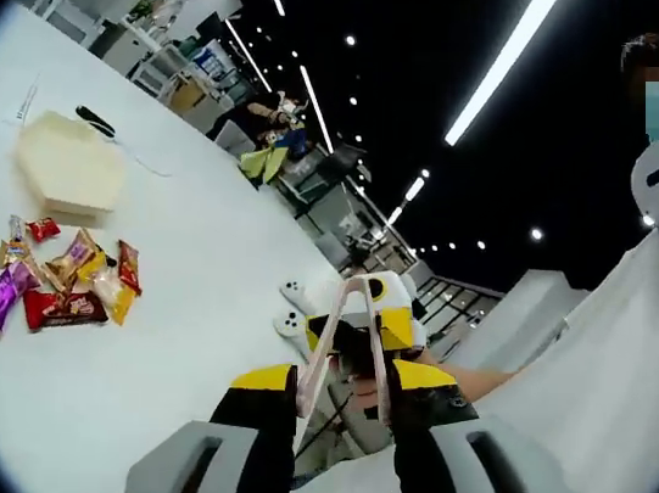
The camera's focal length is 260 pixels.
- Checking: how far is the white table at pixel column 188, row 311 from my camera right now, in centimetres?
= 32.4
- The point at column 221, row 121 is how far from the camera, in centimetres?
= 138.5
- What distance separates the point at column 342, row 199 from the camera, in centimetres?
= 572.8
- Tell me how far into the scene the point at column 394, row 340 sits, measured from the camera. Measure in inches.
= 6.3
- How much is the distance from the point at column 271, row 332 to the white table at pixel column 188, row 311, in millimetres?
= 204
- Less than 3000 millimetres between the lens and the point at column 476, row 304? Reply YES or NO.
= NO
